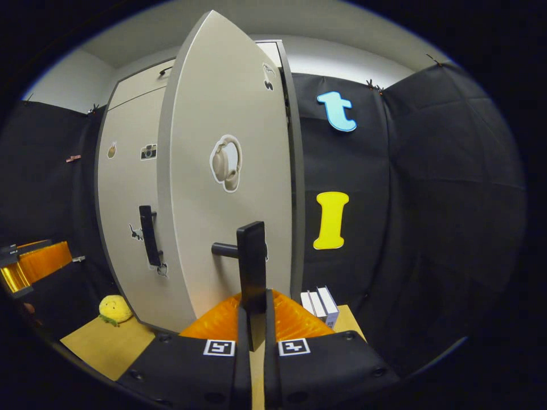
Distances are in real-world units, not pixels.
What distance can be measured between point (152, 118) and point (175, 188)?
0.32m

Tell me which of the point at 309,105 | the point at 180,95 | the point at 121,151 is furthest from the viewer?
the point at 309,105

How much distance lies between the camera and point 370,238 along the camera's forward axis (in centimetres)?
78.4

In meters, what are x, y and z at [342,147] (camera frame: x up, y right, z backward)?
(0.287, 0.306, -0.729)

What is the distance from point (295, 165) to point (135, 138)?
1.083 ft

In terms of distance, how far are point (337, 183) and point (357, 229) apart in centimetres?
26.0

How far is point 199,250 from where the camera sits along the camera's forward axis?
117 millimetres

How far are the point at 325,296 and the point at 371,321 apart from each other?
652 mm

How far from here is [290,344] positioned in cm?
6.2

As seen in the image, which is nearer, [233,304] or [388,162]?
[233,304]

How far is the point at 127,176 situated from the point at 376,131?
98.6 cm

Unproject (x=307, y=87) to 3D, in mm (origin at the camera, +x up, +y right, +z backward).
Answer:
(648, 182, -706)

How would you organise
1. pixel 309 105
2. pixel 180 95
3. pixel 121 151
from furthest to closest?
1. pixel 309 105
2. pixel 121 151
3. pixel 180 95

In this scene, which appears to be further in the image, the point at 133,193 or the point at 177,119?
the point at 133,193

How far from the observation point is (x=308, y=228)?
766 mm

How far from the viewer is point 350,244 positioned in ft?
2.57

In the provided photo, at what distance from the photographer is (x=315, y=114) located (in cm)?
70.8

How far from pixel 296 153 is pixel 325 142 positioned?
1.727ft

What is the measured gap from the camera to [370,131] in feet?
2.38

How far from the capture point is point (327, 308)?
38.1 cm

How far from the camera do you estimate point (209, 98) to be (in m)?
0.12

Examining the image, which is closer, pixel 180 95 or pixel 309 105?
pixel 180 95

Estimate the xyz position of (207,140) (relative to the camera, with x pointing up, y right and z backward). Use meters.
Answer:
(0.056, -0.049, -0.123)
